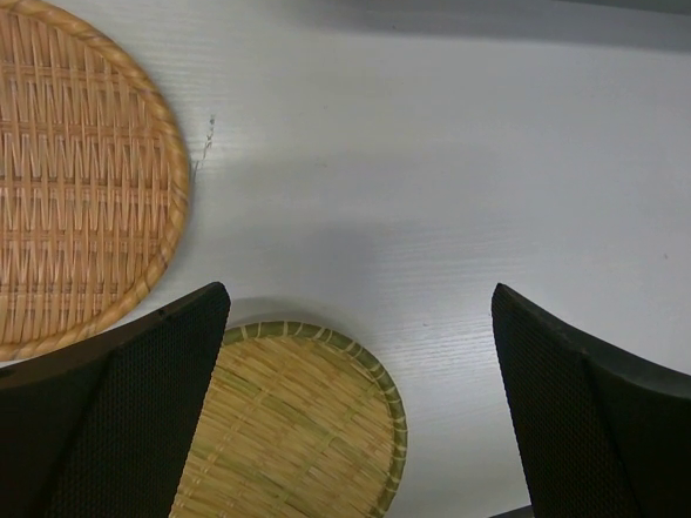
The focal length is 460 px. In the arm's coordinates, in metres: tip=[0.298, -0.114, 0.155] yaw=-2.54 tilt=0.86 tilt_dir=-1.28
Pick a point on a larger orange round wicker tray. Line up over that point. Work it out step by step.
Larger orange round wicker tray: at (70, 177)
Where the gripper would land: (287, 250)
Offset right in the picture ≈ -0.113 m
Offset up in the picture ≈ 0.041 m
Picture right, in the arm's axes = (cos(yaw), sin(yaw)) = (cos(-2.54), sin(-2.54)) = (-0.824, -0.566)
Picture up, in the arm's axes = (-sin(yaw), cos(yaw)) = (0.566, -0.824)
Move = offset right × picture right + offset up × picture up = -0.113 × (-0.824, -0.566) + 0.041 × (0.566, -0.824) = (0.116, 0.030) m
New position = tip + move = (0.298, -0.114) + (0.116, 0.030) = (0.414, -0.084) m
Distance to move = √(0.116² + 0.030²) = 0.120 m
Lined up before moving (within 0.02 m)? 0.120 ≥ 0.02, so no
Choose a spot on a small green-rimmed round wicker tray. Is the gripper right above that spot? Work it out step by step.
Small green-rimmed round wicker tray: at (299, 424)
Where the gripper would land: (287, 250)
Offset right in the picture ≈ 0.005 m
Offset up in the picture ≈ -0.111 m
Picture right, in the arm's axes = (cos(yaw), sin(yaw)) = (cos(-2.54), sin(-2.54)) = (-0.824, -0.566)
Picture up, in the arm's axes = (-sin(yaw), cos(yaw)) = (0.566, -0.824)
Move = offset right × picture right + offset up × picture up = 0.005 × (-0.824, -0.566) + (-0.111) × (0.566, -0.824) = (-0.067, 0.089) m
New position = tip + move = (0.298, -0.114) + (-0.067, 0.089) = (0.231, -0.025) m
Distance to move = √((-0.067)² + 0.089²) = 0.111 m
Lined up (within 0.02 m)? 0.111 ≥ 0.02, so no
